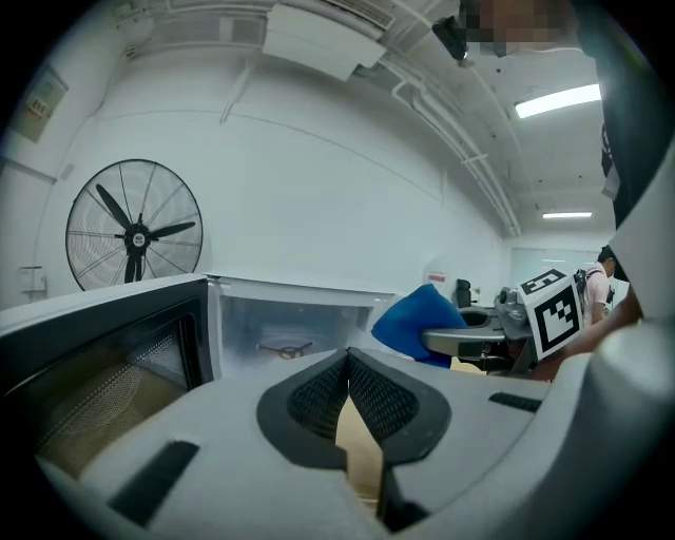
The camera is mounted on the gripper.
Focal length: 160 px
[INFO] the spot at (486, 302) range from camera: 9.6 feet.
[INFO] the spot at (240, 342) depth (from camera): 1.2 feet.
[INFO] the spot at (413, 186) distance to camera: 5.5 feet.
[INFO] sensor-to-spot at (265, 262) distance: 3.5 feet.
[INFO] estimated depth of the spot at (398, 212): 5.2 feet.
